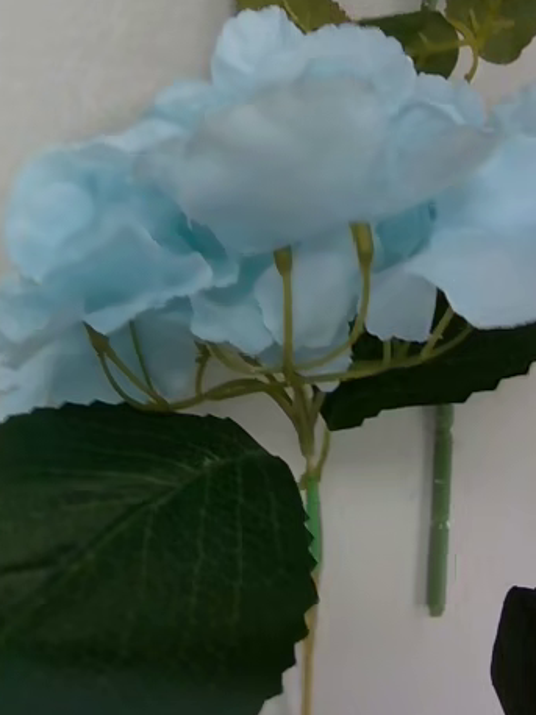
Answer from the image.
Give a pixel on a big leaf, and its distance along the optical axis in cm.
(88, 570), 12.2 cm
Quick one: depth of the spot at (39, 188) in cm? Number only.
13.8
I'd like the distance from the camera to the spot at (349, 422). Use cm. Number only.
16.8
